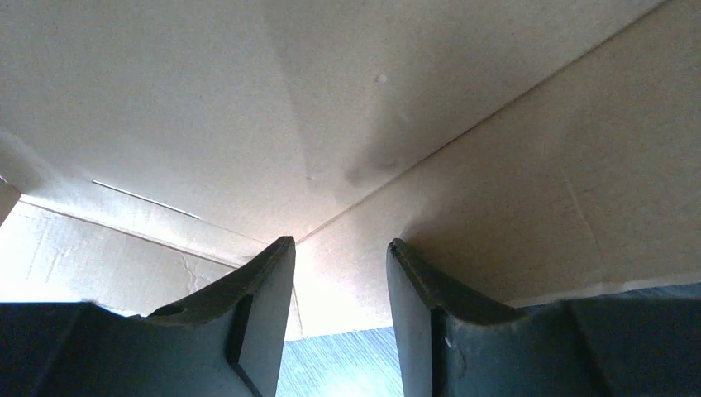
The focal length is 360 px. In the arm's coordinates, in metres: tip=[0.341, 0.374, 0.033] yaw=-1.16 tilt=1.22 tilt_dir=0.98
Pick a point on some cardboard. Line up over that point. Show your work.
Cardboard: pixel (548, 208)
Spot straight below the gripper: (372, 244)
Gap right in the image ≈ 0.075 m
Gap up in the image ≈ 0.014 m
Image right, in the arm's axes = (cos(yaw), sin(yaw)) = (cos(-1.16), sin(-1.16)) = (0.399, -0.917)
Image up, in the arm's axes = (-sin(yaw), cos(yaw)) = (0.917, 0.399)
Move = gap right · image right + gap up · image up = 0.075 · (0.399, -0.917) + 0.014 · (0.917, 0.399) = (0.043, -0.063) m
New position = tip + move = (0.341, 0.374) + (0.043, -0.063) = (0.384, 0.311) m
Distance to move = √(0.043² + (-0.063)²) = 0.076 m
Lined up before the move (within 0.02 m)? 0.076 ≥ 0.02, so no
